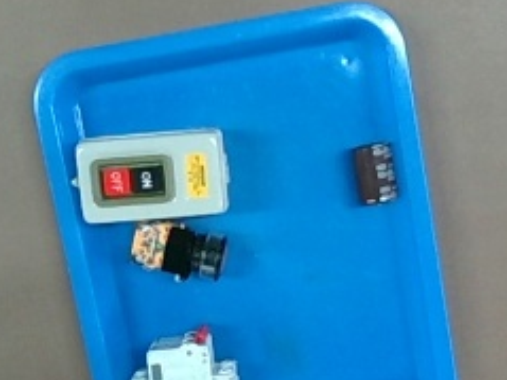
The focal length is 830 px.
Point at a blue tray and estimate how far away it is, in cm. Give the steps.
Pixel: (325, 306)
Opposite edges: (72, 282), (431, 217)
Span in the image = √((431 − 72)² + (282 − 217)²) = 365 px
Actual span ≈ 26.5 cm
Distance = focal length × actual span / span in the image = 830 × 26.5 / 365 = 60.3 cm
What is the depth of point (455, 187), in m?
0.618
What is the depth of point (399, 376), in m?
0.638
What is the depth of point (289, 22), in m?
0.579
